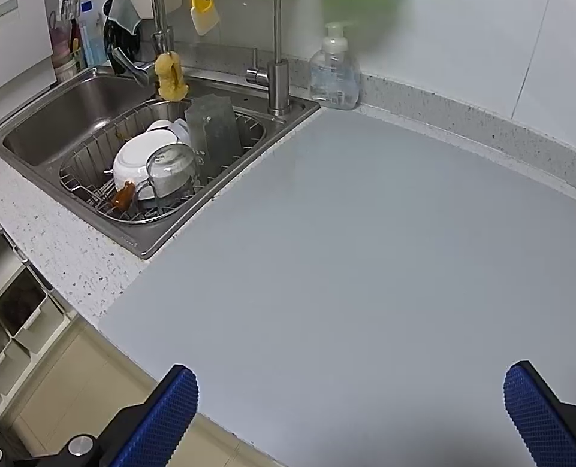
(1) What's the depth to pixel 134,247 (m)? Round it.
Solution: 0.40 m or so.
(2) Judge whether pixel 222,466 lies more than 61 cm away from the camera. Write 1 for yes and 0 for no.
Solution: 1
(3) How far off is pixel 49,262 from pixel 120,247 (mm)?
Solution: Around 109 mm.
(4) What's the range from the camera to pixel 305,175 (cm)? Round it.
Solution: The depth is 48 cm.
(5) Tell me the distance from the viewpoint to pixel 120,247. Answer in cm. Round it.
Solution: It's 41 cm away.
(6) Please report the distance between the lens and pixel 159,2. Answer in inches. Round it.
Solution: It's 22 in away.
